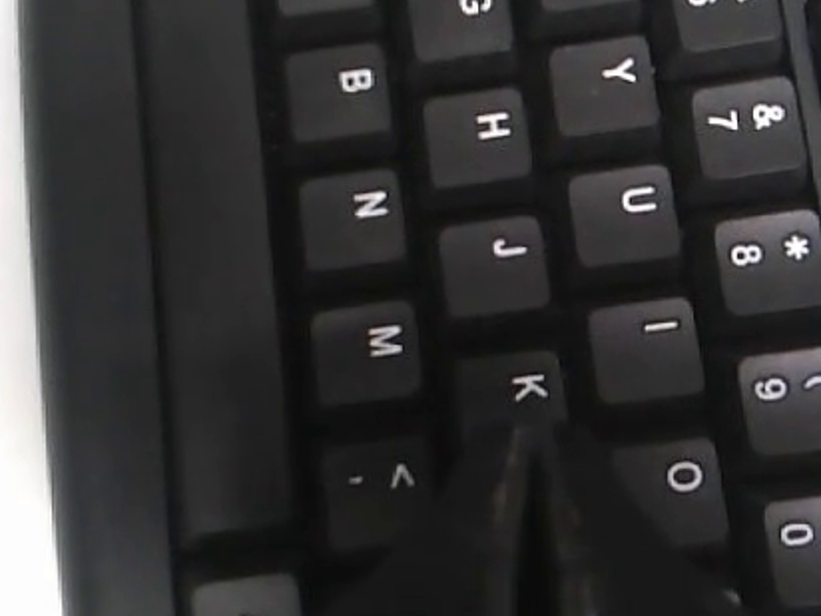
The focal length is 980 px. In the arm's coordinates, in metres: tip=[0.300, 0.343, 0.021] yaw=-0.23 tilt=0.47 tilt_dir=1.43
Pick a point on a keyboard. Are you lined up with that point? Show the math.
Keyboard: at (439, 136)
Spot straight below the gripper: (534, 528)
Error right in the picture ≈ -0.015 m
Error up in the picture ≈ 0.056 m
Picture right, in the arm's axes = (cos(yaw), sin(yaw)) = (cos(-0.23), sin(-0.23)) = (0.974, -0.228)
Picture up, in the arm's axes = (-sin(yaw), cos(yaw)) = (0.228, 0.974)
Move = error right * picture right + error up * picture up = -0.015 * (0.974, -0.228) + 0.056 * (0.228, 0.974) = (-0.002, 0.058) m
Target = tip + move = (0.300, 0.343) + (-0.002, 0.058) = (0.298, 0.401) m
Distance to move = sqrt((-0.002)^2 + 0.058^2) = 0.058 m
Lined up (within 0.02 m)? 0.058 >= 0.02, so no
